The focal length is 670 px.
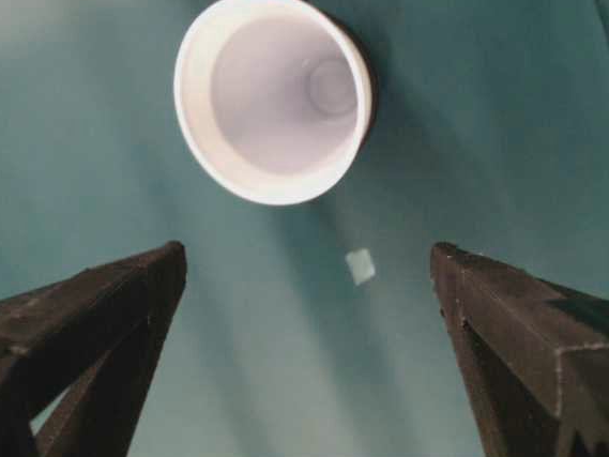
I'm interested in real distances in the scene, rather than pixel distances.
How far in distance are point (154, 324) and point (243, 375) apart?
0.277 metres

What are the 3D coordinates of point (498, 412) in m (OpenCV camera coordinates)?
(0.029, 0.027, 0.097)

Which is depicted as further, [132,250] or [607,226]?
[132,250]

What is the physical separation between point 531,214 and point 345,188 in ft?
0.317

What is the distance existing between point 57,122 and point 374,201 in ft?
0.577

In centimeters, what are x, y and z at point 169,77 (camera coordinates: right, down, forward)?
(-7.0, -7.9, 35.5)

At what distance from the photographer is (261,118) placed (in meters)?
0.310

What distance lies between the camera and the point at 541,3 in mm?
321

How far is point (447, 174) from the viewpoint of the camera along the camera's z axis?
1.125 feet

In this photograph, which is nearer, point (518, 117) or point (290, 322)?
point (518, 117)

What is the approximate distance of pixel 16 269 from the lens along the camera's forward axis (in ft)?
1.273

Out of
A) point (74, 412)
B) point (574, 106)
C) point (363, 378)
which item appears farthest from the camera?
point (363, 378)

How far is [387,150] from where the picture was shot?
345mm

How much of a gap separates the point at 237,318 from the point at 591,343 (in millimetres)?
315

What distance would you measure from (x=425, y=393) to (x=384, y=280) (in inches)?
2.69

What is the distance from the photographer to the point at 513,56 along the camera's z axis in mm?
327

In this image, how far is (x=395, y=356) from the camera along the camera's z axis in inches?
14.35

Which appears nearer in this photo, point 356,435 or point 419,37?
point 419,37

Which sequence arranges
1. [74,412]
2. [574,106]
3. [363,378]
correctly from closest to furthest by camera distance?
1. [74,412]
2. [574,106]
3. [363,378]

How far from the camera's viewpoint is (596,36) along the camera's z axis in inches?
12.60

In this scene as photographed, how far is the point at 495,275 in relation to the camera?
0.097 metres

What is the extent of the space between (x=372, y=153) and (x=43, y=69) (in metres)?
0.181

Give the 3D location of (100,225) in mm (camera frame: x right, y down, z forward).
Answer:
(-113, -2, 376)
